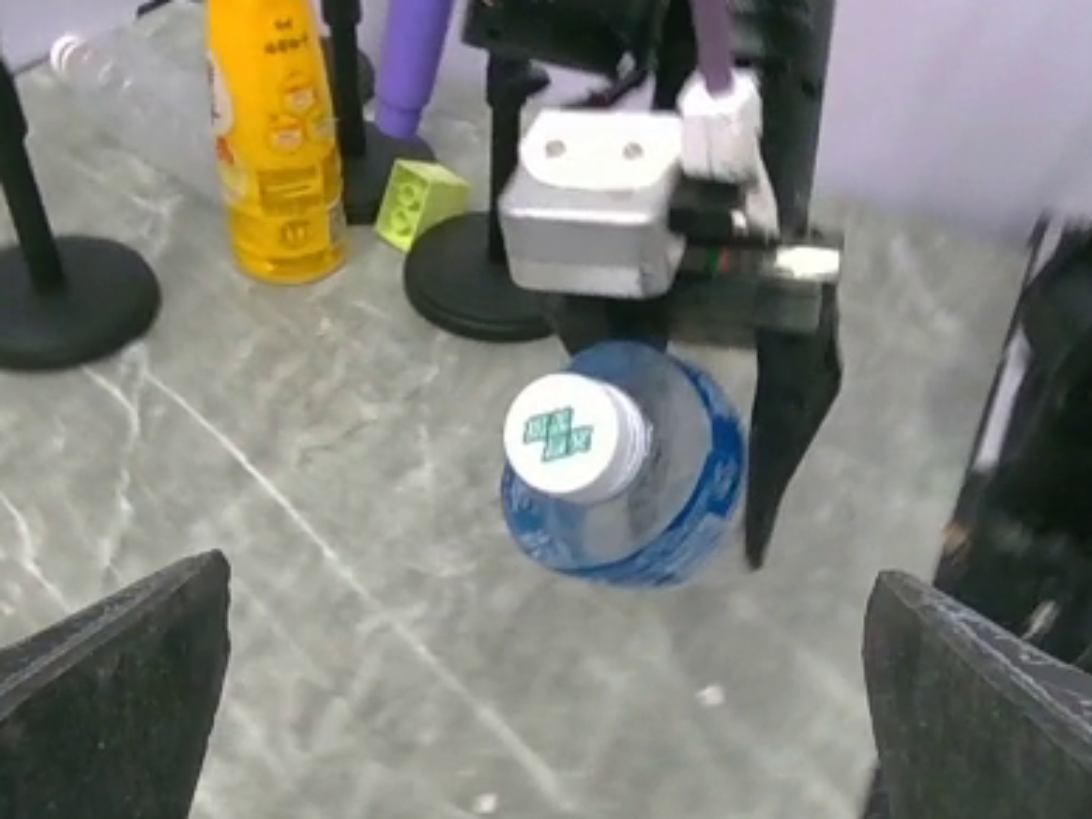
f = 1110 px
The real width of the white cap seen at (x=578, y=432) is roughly four centimetres.
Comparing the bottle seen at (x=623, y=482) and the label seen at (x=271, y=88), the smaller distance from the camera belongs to the bottle.
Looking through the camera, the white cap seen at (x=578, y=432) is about twenty-seven centimetres away.
